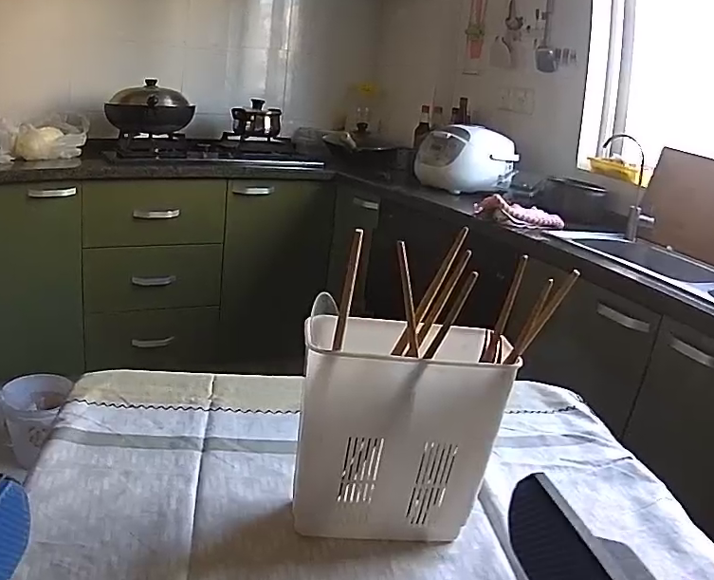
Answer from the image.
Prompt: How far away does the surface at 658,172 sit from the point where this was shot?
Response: Depth: 1535 mm.

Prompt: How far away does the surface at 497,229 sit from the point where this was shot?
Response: Depth: 1370 mm.

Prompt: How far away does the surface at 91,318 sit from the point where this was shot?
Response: Depth: 1764 mm.

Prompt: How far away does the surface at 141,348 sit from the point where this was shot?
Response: Depth: 1890 mm.

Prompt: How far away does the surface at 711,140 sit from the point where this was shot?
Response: Depth: 1476 mm.

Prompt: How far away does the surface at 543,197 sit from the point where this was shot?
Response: Depth: 1705 mm.

